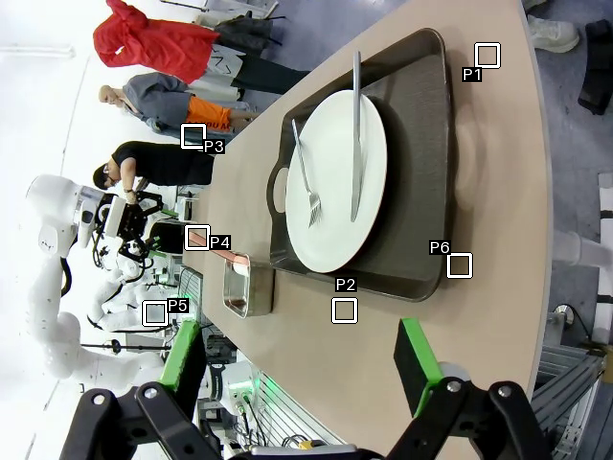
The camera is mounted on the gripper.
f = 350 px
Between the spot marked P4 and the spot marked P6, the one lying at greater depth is the spot marked P4.
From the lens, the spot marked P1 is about 28 cm away.
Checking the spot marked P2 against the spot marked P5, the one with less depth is the spot marked P2.
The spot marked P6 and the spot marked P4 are 52 cm apart.
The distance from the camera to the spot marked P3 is 337 cm.
